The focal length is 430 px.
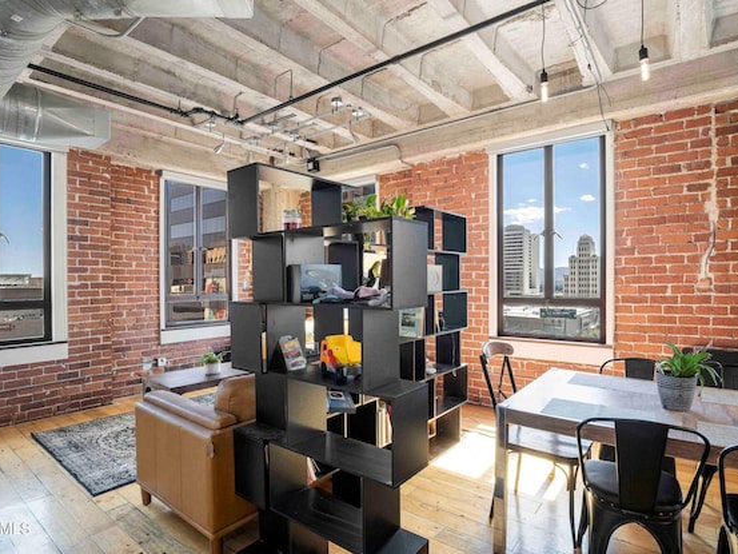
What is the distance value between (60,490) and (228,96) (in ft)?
11.8

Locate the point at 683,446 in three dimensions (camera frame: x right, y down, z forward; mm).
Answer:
(1354, 729, 1864)

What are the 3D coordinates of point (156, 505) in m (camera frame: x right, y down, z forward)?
(-1.37, 1.47, 2.75)

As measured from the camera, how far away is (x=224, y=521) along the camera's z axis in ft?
7.36

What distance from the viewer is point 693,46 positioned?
3.09 m

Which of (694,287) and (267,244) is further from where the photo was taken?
(694,287)

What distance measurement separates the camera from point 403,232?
6.17 feet

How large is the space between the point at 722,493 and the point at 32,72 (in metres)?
5.01

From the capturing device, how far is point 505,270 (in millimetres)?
4624

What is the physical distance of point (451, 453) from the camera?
11.7 feet

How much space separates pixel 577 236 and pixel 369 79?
8.24 ft

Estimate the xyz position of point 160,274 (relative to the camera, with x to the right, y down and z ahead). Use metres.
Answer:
(-2.66, -0.04, 5.43)

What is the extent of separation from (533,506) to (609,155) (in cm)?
304

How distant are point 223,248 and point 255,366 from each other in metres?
4.35

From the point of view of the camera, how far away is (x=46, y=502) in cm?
274

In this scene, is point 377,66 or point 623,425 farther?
point 377,66

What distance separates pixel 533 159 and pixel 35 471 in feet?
16.9

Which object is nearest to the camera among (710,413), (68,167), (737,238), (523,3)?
(710,413)

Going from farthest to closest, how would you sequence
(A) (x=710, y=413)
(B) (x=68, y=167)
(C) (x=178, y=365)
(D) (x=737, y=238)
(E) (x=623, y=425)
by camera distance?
(C) (x=178, y=365) → (B) (x=68, y=167) → (D) (x=737, y=238) → (A) (x=710, y=413) → (E) (x=623, y=425)

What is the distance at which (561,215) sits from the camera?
14.1ft

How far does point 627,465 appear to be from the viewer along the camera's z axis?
5.91 ft

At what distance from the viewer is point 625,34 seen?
11.0 feet
